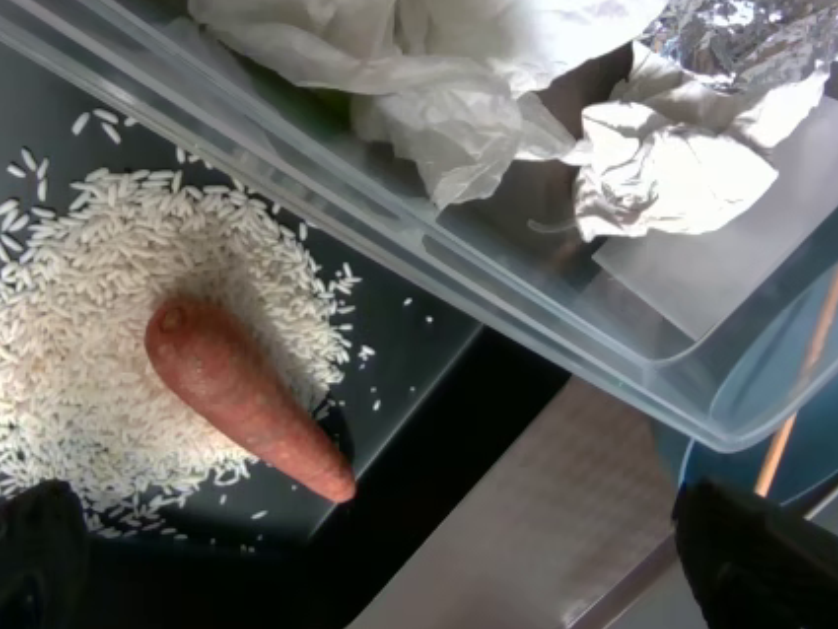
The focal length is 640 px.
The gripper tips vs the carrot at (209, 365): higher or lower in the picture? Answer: lower
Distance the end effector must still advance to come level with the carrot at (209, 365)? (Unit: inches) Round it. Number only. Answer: 3
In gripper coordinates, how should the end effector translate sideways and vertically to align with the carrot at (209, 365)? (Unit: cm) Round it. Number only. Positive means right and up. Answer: (-5, -3)
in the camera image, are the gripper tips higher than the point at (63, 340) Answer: no
